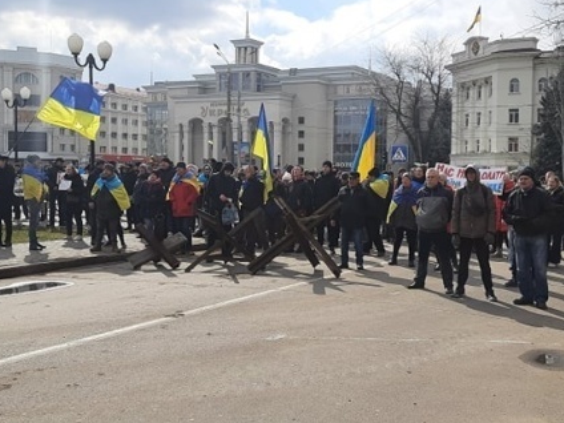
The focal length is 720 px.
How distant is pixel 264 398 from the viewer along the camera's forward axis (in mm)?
5799

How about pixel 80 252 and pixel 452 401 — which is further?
pixel 80 252

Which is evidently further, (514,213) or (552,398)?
(514,213)

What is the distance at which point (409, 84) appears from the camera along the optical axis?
3109 inches

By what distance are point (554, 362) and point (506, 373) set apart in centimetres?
73

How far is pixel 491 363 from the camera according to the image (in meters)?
6.90

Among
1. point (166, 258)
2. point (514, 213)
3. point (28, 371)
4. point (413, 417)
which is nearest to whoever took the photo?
point (413, 417)

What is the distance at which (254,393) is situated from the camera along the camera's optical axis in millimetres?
5939

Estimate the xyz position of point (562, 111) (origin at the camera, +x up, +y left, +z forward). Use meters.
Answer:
(6.70, -18.69, 47.53)

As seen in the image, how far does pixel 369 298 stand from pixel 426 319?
5.35ft

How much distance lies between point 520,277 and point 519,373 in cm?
368

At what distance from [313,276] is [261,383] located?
6.76 m

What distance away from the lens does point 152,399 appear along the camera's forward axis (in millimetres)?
5741

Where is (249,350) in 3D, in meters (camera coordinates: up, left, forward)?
(-1.40, 0.33, 7.34)

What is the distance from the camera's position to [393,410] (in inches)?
218

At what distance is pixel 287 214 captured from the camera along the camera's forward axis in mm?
13065

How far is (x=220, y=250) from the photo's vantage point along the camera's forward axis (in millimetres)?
15210

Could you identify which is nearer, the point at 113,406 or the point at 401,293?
the point at 113,406

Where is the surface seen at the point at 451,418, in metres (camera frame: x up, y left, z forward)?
(-1.54, -1.27, 5.37)

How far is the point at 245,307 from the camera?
31.8ft

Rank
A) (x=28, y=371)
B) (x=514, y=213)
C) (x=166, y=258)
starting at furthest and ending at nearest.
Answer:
(x=166, y=258) → (x=514, y=213) → (x=28, y=371)

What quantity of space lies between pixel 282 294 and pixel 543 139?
56948 mm

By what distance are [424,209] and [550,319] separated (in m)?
2.70
